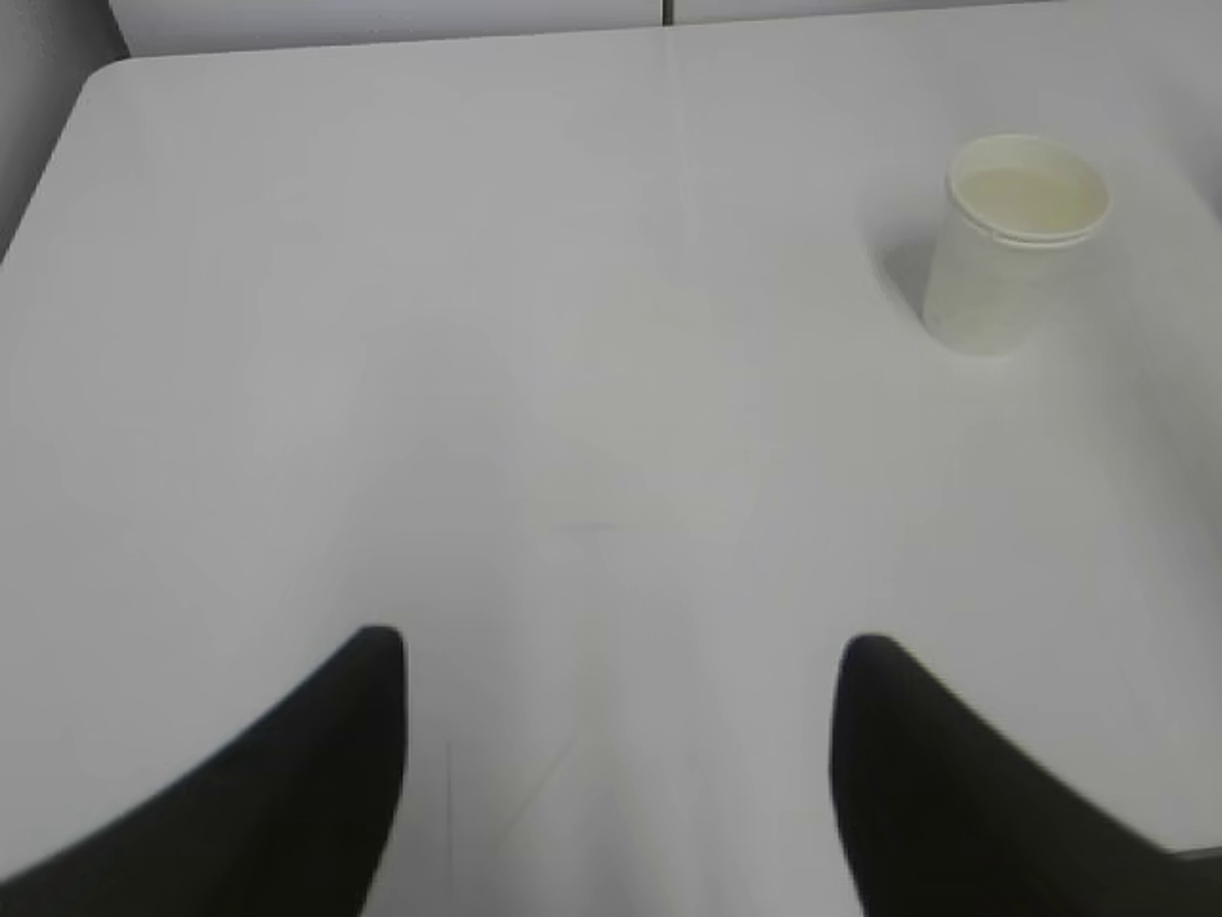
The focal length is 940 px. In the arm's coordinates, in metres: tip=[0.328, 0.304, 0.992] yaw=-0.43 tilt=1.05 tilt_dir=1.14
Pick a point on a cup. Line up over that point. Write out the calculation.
Cup: pixel (1014, 239)
Spot straight below the gripper: below the picture
Gap right in the picture ≈ 0.166 m
Gap up in the picture ≈ 0.264 m
Picture right, in the arm's axes = (cos(yaw), sin(yaw)) = (cos(-0.43), sin(-0.43)) = (0.909, -0.417)
Picture up, in the arm's axes = (-sin(yaw), cos(yaw)) = (0.417, 0.909)
Move = gap right × picture right + gap up × picture up = 0.166 × (0.909, -0.417) + 0.264 × (0.417, 0.909) = (0.261, 0.171) m
New position = tip + move = (0.328, 0.304) + (0.261, 0.171) = (0.589, 0.475) m
Distance to move = √(0.261² + 0.171²) = 0.312 m
Lined up before moving (within 0.02 m)? 0.312 ≥ 0.02, so no
